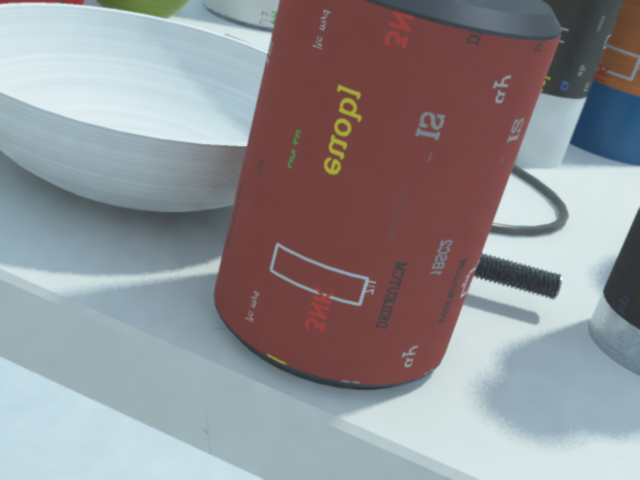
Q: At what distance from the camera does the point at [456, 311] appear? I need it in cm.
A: 26.2
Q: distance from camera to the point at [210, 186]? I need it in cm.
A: 29.2
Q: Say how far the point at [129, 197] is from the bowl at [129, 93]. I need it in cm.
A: 11.0
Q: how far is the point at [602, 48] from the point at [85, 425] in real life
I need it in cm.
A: 112.4
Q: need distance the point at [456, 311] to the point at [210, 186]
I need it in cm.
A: 8.9
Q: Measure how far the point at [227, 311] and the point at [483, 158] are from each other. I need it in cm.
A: 8.6
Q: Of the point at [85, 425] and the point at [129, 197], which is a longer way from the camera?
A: point at [85, 425]
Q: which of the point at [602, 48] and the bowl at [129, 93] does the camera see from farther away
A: point at [602, 48]
